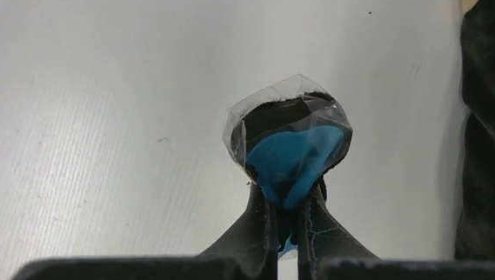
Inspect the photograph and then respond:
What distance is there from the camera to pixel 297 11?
388mm

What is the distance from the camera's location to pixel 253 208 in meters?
0.110

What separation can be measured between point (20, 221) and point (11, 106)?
0.344ft

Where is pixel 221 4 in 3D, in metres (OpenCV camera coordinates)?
(-0.024, -0.134, 0.379)

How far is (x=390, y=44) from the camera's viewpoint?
1.320 ft

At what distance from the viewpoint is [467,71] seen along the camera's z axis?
38.5cm

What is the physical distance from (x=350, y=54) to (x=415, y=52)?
0.258 ft

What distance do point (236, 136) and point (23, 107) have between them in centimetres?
32.3

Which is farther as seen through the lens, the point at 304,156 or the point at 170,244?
the point at 170,244

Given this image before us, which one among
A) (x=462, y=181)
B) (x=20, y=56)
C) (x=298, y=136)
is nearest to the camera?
(x=298, y=136)

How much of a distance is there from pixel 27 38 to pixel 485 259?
0.480 metres

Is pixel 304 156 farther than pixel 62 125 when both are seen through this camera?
No

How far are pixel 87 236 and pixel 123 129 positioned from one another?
4.21 inches

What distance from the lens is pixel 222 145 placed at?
1.265ft

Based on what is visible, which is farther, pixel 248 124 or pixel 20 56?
pixel 20 56

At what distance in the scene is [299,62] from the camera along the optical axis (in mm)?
391

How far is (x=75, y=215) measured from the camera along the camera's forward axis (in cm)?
37.2

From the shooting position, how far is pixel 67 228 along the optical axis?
0.372 m

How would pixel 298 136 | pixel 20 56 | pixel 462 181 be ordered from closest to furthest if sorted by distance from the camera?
pixel 298 136 < pixel 20 56 < pixel 462 181

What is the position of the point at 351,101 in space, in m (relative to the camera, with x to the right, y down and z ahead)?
(0.114, -0.041, 0.400)

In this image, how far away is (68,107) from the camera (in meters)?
0.367

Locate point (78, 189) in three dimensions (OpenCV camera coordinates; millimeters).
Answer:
(-156, 47, 371)

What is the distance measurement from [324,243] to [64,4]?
1.193ft
